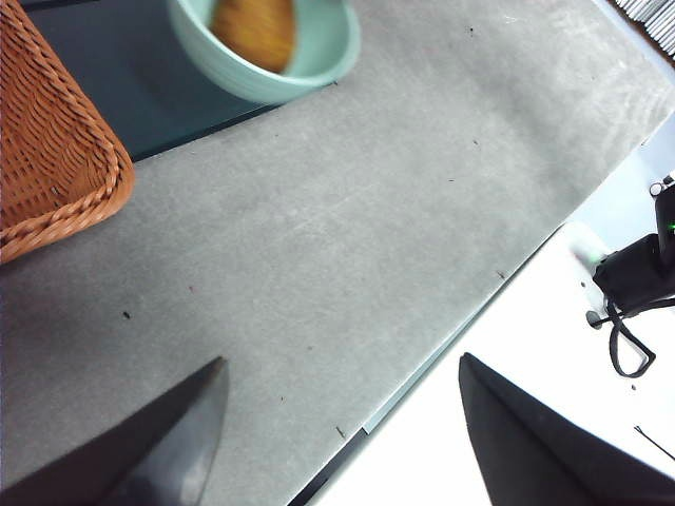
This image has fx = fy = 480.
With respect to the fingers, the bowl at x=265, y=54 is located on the left.
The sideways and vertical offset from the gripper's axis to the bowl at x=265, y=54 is 67 mm to the left and 87 mm up.
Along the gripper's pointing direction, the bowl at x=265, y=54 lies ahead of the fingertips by 324 mm.
